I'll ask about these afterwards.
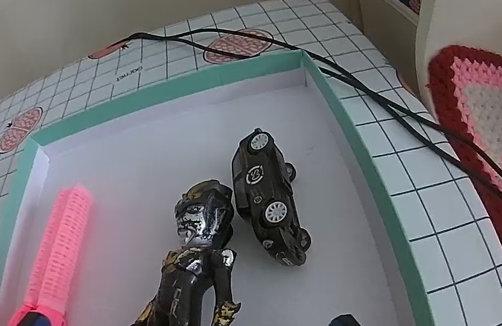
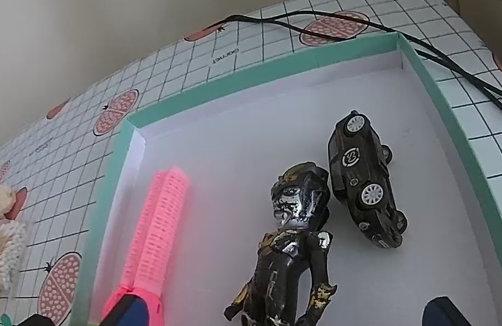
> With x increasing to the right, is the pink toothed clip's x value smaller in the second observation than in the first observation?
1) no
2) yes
1)
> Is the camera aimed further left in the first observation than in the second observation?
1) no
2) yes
1)
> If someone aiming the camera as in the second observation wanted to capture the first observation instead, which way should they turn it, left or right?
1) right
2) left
1)
